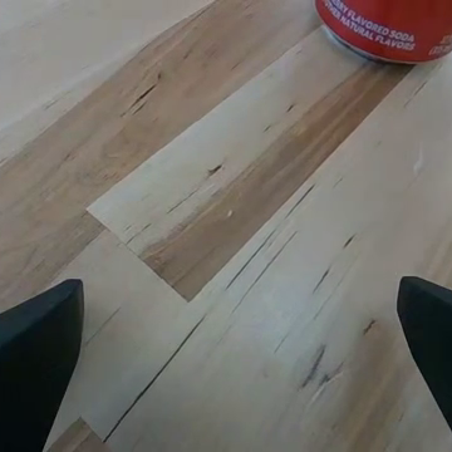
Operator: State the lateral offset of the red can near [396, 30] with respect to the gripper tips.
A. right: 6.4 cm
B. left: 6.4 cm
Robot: A.
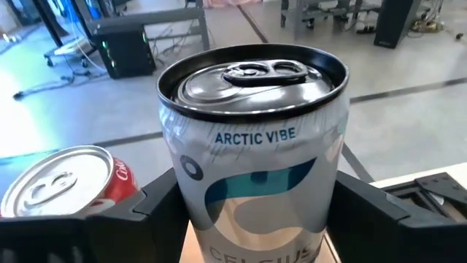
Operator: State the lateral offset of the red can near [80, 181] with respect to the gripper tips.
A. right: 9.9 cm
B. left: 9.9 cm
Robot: B.
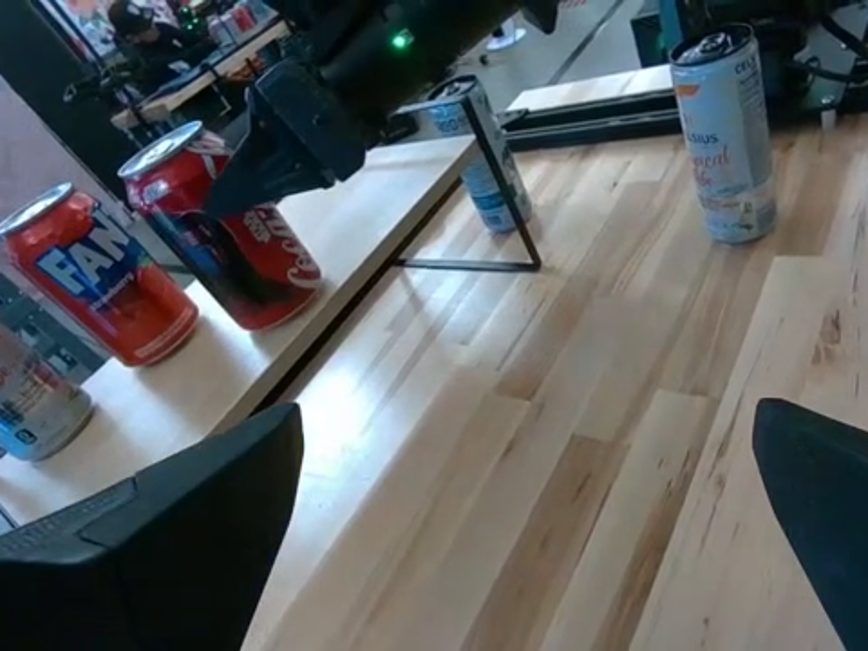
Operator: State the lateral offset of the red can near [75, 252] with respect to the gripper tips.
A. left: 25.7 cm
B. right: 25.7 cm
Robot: A.
